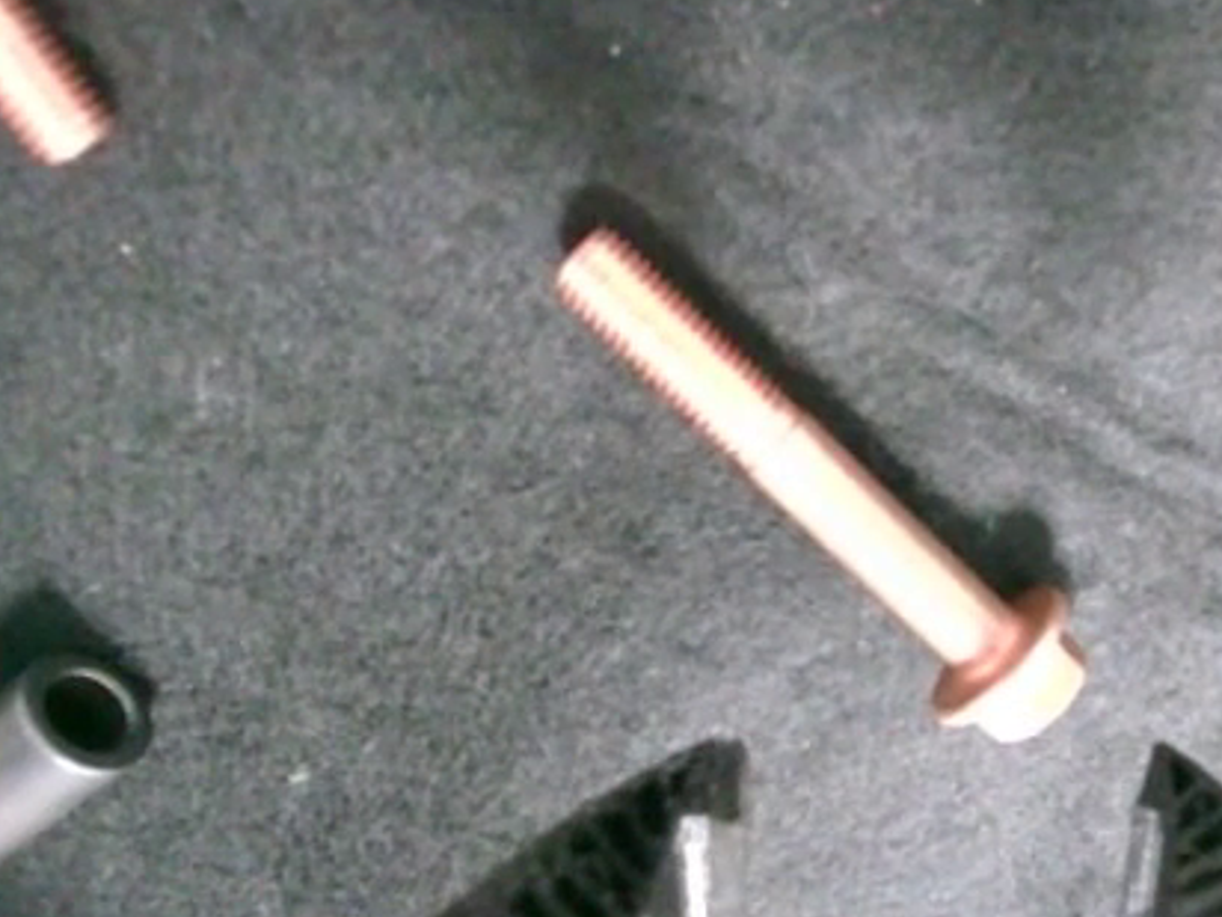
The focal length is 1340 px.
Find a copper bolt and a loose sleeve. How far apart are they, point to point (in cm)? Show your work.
Copper bolt: pixel (826, 491), depth ≈ 15.8 cm
Loose sleeve: pixel (10, 764), depth ≈ 18.2 cm
Offset across the image ≈ 11.5 cm
Depth offset = 18.2 - 15.8 = 2.4 cm
Total distance = √(offset across the image² + depth offset²) = √(11.5² + 2.4²) = 11.7 cm
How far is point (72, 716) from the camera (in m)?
0.18
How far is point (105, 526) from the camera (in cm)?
17.0
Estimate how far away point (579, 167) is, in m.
0.15
